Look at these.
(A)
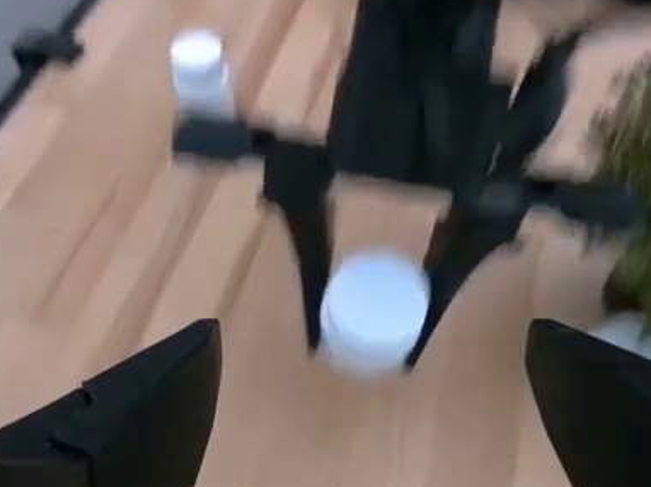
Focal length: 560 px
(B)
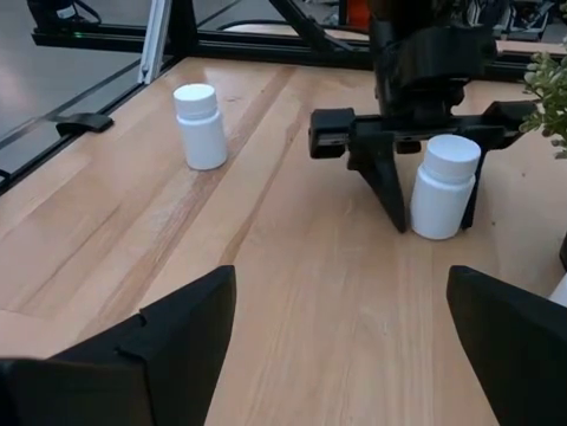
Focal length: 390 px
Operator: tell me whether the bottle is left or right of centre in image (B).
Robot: Right.
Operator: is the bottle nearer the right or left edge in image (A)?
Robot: Left.
